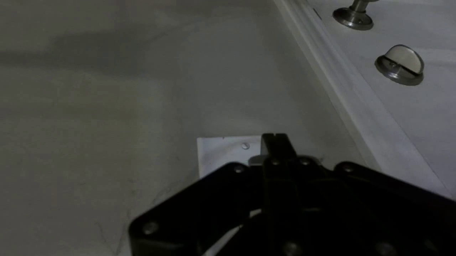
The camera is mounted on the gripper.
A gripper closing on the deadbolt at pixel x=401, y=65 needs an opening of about 5.8 cm.
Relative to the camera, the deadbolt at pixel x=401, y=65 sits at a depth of 34.7 cm.
